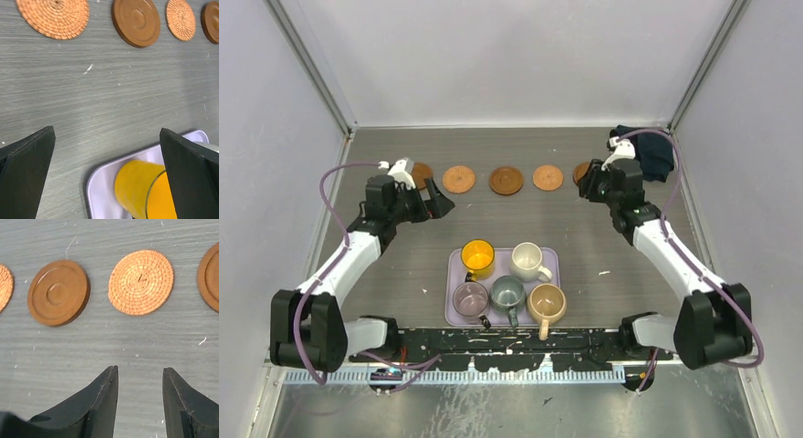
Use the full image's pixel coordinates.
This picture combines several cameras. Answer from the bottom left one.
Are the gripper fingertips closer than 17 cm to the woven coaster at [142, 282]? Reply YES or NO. NO.
